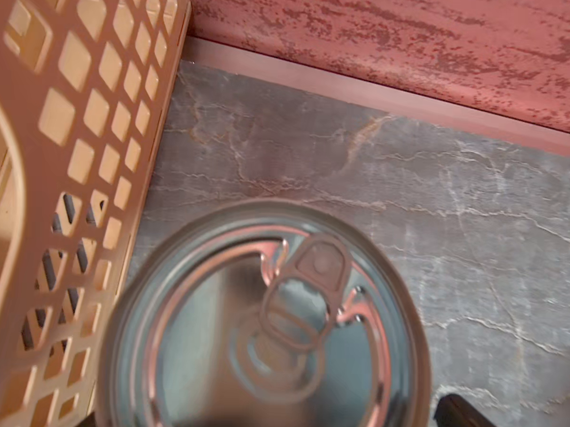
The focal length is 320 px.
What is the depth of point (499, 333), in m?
0.205
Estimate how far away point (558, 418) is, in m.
0.199
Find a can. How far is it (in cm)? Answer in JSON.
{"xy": [264, 388], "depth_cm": 8.6}
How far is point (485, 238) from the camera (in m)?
0.214
